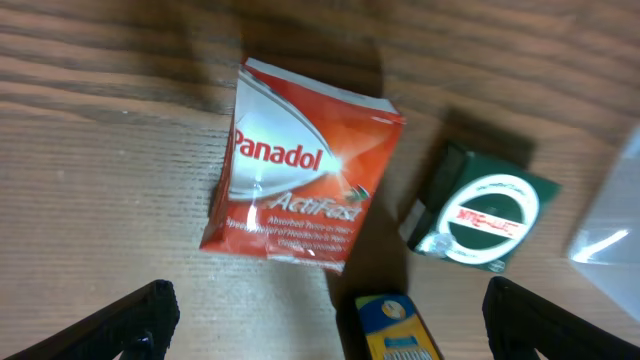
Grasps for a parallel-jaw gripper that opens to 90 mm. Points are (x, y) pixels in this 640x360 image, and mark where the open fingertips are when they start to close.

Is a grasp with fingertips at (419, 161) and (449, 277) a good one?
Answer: No

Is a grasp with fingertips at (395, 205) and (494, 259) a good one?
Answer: Yes

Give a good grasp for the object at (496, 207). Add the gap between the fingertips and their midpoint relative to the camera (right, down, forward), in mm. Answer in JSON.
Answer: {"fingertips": [[431, 148], [548, 170]], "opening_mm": 79, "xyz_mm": [96, -12, 182]}

